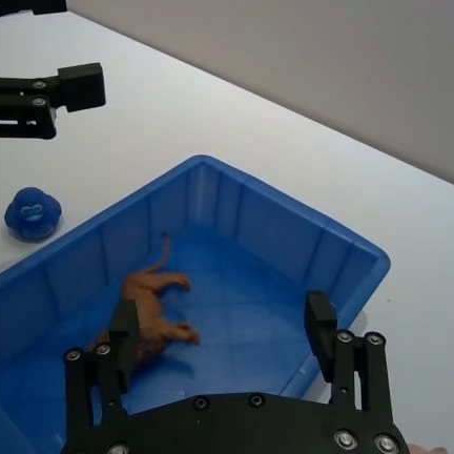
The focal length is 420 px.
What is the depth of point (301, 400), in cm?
11.1
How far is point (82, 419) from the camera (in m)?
0.123
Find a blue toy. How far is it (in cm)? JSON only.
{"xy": [33, 212], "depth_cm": 34.2}
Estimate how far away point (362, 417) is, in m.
0.106
